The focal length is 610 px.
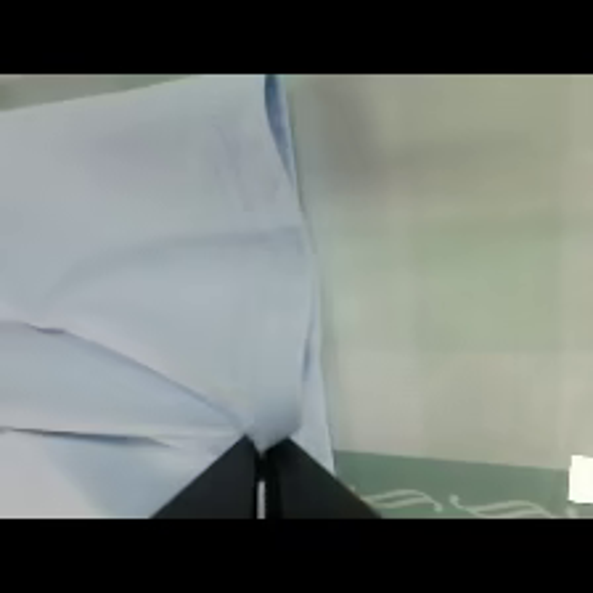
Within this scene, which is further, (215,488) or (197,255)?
(197,255)

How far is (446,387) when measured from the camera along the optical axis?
19.1 cm

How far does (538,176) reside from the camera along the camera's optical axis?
15.4cm

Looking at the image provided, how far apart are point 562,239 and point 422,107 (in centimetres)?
5.0

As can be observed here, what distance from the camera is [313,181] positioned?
17.5cm

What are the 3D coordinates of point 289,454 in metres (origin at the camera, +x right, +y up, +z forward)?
(0.009, -0.035, 0.172)

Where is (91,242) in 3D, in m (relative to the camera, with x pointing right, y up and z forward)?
(-0.059, 0.032, 0.216)

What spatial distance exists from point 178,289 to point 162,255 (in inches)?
0.52

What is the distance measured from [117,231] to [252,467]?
0.10 meters

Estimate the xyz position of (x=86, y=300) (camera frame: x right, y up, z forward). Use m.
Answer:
(-0.064, 0.011, 0.226)

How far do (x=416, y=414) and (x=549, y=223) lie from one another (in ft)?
0.24

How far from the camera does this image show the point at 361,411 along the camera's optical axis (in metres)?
0.21

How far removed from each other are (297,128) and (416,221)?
0.140ft

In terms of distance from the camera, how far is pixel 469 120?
15.4 cm

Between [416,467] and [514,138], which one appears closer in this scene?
[514,138]

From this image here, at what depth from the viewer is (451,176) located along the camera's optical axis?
161mm

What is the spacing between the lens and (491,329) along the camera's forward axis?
17.7 cm

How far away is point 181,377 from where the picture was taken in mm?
225

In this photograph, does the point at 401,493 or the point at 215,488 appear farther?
the point at 401,493

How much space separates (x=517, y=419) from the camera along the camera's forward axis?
0.19m

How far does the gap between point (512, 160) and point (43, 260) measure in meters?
0.16
